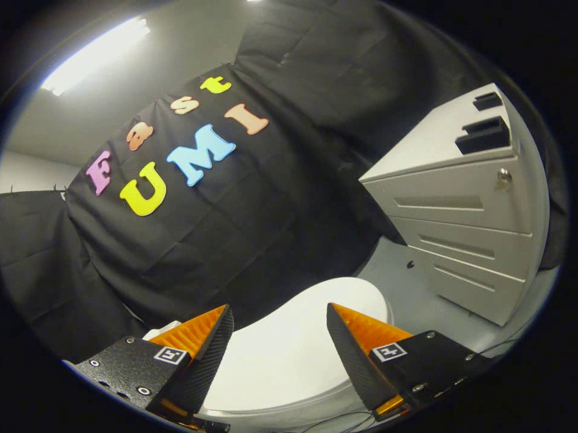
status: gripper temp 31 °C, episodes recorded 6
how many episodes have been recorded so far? So far 6 episodes have been recorded.
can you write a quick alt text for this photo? A fisheye view from a gripper shows colorful letters on a black cloth backdrop, a white rounded table and a white drawer cabinet.
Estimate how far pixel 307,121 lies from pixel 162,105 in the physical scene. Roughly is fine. 1091 millimeters
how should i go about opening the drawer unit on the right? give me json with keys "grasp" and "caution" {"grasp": "hook the fingers into the recessed slot on a drawer front and pull straight out", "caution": "check the lock first and don't knock off the black items on top"}
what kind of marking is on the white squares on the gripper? black-and-white square tag pattern
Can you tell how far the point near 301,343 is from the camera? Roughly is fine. 319 millimeters
